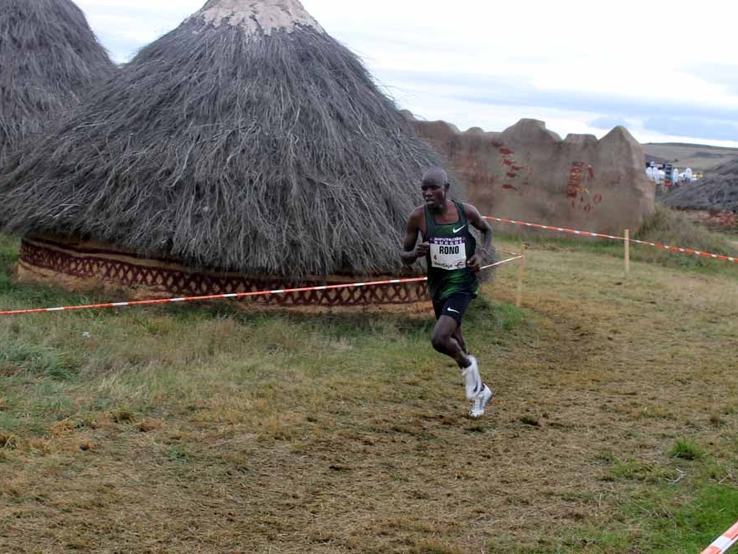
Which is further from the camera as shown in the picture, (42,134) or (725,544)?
(42,134)

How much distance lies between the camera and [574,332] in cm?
871

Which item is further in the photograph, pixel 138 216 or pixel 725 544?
pixel 138 216

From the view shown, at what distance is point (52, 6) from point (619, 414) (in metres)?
12.5

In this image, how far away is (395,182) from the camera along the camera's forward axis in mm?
8318

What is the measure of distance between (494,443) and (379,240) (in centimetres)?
302

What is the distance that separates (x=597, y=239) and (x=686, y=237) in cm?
154

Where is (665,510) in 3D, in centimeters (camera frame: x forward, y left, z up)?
(414, -139, -110)

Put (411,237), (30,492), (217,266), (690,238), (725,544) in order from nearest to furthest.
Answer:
1. (725,544)
2. (30,492)
3. (411,237)
4. (217,266)
5. (690,238)

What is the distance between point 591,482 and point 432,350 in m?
2.87

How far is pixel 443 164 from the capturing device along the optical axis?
9898 millimetres

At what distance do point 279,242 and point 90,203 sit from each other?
1.81 m

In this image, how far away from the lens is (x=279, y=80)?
846cm

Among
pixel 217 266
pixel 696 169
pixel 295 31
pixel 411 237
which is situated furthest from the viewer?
pixel 696 169

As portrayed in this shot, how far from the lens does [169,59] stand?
882 centimetres

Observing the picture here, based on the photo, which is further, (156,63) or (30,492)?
(156,63)

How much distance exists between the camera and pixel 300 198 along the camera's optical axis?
25.3 ft

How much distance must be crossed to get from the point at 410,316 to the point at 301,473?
12.8 ft

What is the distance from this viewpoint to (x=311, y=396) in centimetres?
574

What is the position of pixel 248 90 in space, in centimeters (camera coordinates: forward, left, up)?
(829, 113, 175)

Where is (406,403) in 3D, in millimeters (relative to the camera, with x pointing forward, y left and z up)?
(5880, -249, -840)

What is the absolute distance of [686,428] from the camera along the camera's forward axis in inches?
219

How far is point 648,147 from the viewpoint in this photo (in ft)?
253
